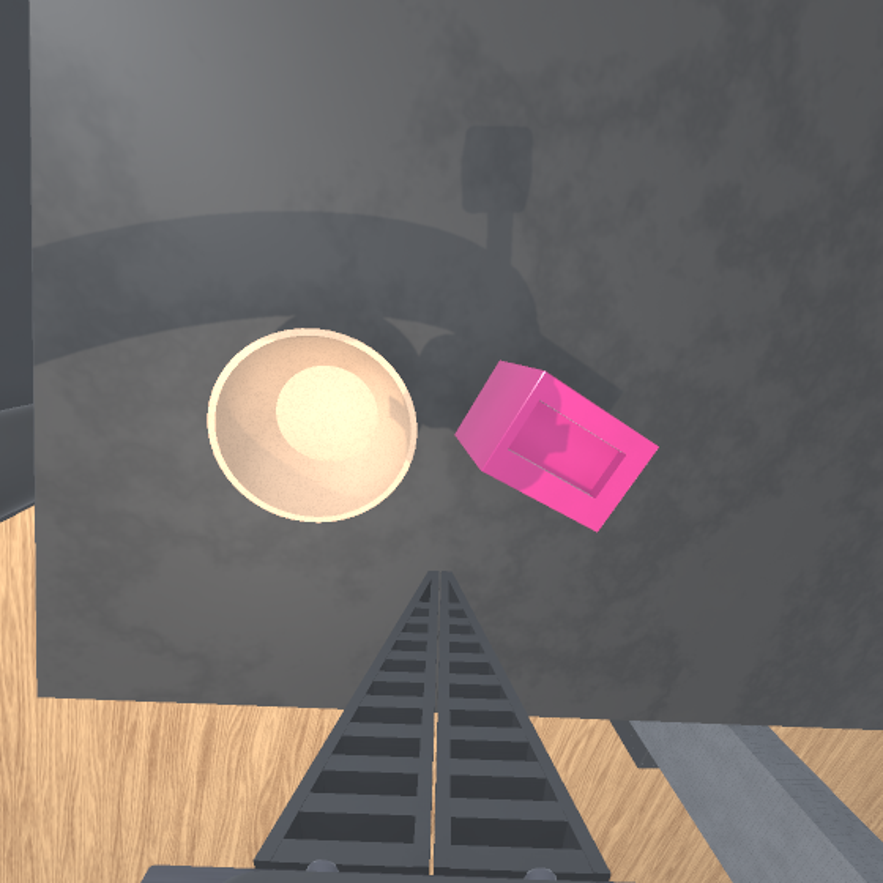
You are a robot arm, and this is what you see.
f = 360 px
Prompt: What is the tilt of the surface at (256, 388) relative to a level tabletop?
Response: ~62 deg.

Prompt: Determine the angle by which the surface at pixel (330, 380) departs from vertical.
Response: ~90 deg.

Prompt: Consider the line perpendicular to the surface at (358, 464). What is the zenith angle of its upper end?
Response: ~55 deg.

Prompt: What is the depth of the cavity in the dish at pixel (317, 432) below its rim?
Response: ~2 inches.

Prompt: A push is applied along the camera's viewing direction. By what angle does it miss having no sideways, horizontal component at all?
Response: ~19 deg.

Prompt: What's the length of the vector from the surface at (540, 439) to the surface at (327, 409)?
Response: ~6 inches.

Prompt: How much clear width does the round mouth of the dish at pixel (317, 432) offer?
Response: ~4 inches.

